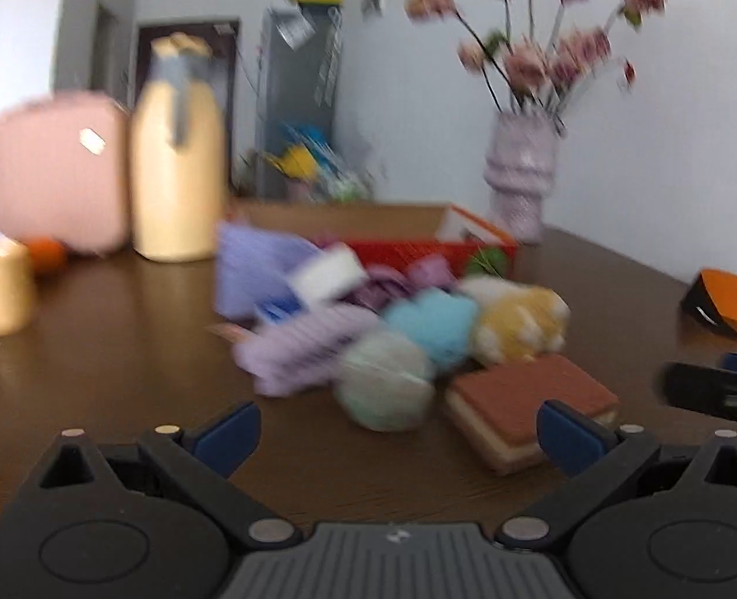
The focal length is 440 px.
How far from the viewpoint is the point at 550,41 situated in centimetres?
86.5

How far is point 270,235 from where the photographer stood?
1.269 feet

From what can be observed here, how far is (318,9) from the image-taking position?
2722 millimetres

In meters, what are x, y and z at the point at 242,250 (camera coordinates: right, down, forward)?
(-0.114, -0.044, 0.381)

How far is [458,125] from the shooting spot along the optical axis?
139.5 centimetres

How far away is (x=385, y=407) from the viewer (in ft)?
0.87

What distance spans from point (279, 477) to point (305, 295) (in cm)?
16.0

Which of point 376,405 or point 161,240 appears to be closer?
point 376,405

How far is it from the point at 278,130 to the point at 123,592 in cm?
323.9

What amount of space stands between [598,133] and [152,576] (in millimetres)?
979

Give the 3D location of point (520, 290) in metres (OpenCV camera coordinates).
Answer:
(0.135, -0.008, 0.372)

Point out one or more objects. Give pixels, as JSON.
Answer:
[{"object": "sponge", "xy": [532, 402]}]

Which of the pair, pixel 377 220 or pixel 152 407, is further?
pixel 377 220

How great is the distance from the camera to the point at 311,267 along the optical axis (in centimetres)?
34.9

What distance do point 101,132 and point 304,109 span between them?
9.010 ft

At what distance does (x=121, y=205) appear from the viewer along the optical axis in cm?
56.7

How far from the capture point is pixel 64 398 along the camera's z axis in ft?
0.90

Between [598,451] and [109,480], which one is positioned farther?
[598,451]
